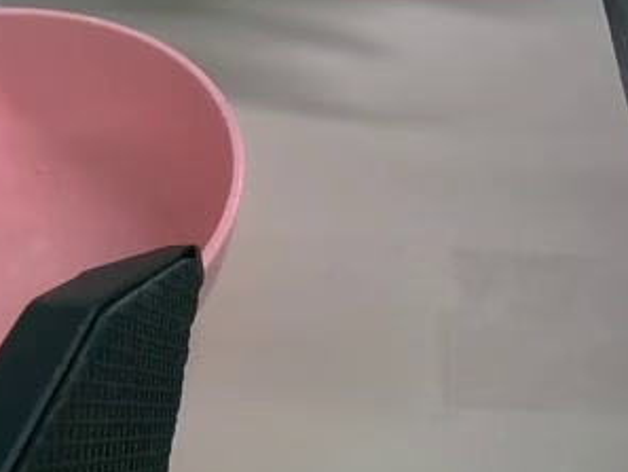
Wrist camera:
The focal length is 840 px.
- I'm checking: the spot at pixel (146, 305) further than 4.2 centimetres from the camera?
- yes
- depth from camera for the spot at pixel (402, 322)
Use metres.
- I'd say 0.249 metres.
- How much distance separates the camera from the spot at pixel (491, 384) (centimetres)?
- Maybe 23.6 centimetres.
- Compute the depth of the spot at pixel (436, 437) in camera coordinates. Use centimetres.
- Estimated at 22.5 centimetres.
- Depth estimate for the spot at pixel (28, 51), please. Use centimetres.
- 25.1 centimetres from the camera.
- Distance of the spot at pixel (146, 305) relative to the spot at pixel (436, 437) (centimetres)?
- approx 15.5 centimetres
